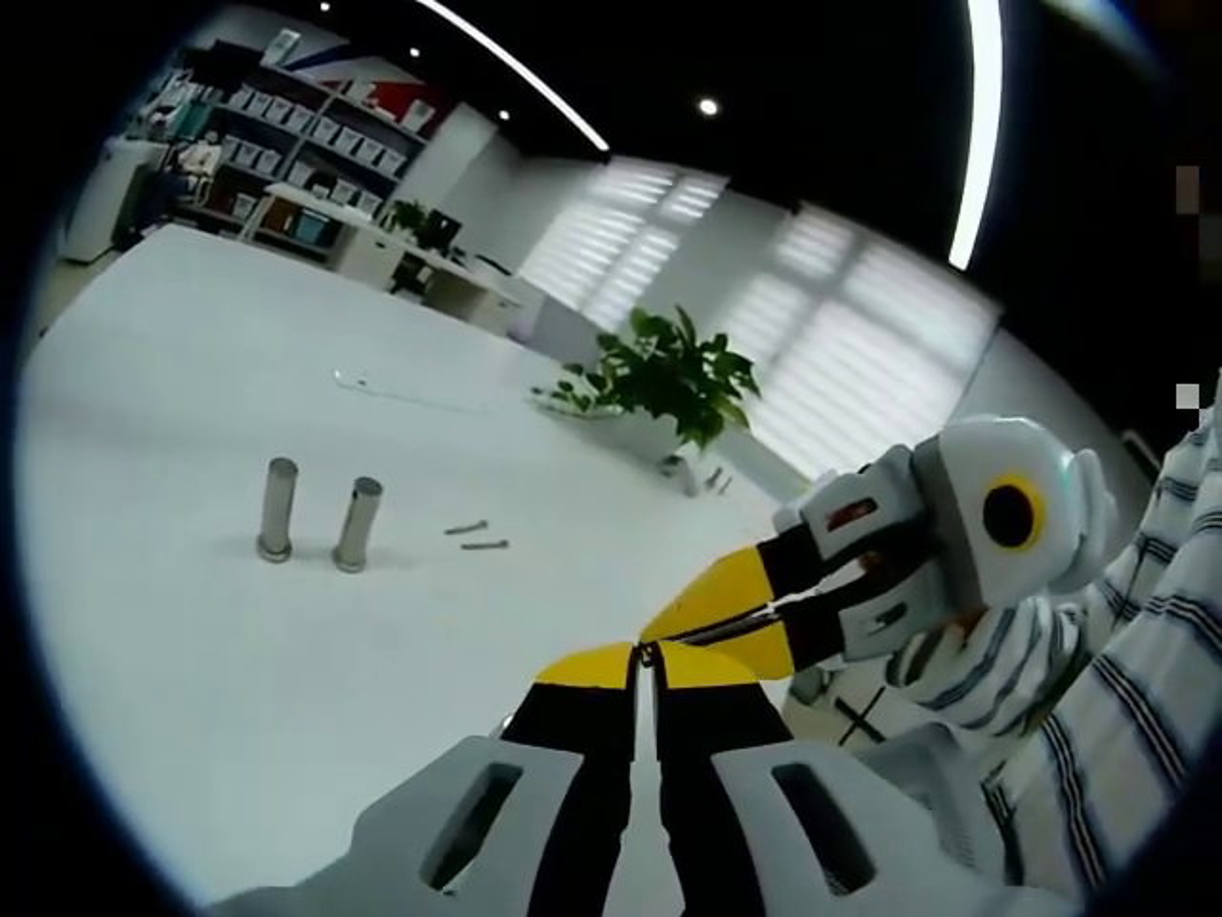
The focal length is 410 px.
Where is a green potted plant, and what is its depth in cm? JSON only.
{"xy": [669, 386], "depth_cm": 90.5}
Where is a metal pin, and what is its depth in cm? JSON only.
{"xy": [367, 491], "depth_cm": 19.8}
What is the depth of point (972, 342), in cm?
186.5
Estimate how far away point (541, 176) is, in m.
4.068
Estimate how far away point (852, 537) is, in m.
0.135
